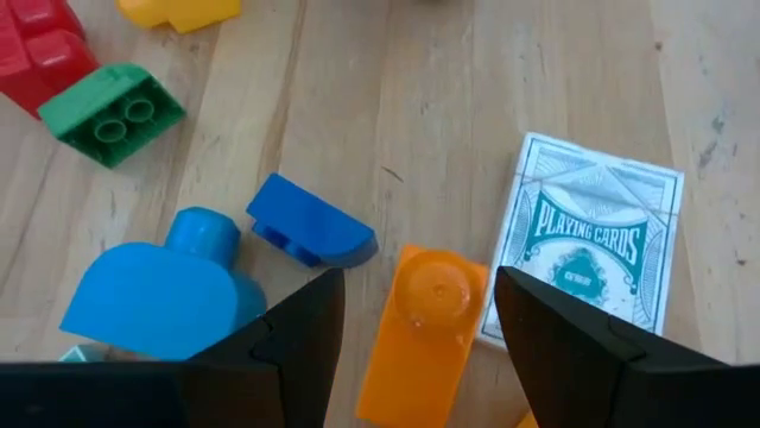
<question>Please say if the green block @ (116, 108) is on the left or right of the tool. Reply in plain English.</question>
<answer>From the hand's current position, the green block @ (116, 108) is to the left.</answer>
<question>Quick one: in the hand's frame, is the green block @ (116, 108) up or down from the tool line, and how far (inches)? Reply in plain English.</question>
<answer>The up/down offset of the green block @ (116, 108) from the tool axis, in the gripper's own frame, is 1.6 in up.</answer>
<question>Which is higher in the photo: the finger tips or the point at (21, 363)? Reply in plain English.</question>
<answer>In the photo, the finger tips appear higher than the point at (21, 363).</answer>
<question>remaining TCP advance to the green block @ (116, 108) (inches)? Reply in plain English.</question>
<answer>The green block @ (116, 108) lies ahead of the gripper tips, along the gripper axis, by 3.4 in.</answer>
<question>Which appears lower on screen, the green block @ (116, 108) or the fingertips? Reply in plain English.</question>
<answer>The fingertips are lower in the photo.</answer>
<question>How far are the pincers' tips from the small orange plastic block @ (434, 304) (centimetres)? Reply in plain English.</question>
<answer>The gap from the gripper tips to the small orange plastic block @ (434, 304) is around 1.1 cm.</answer>
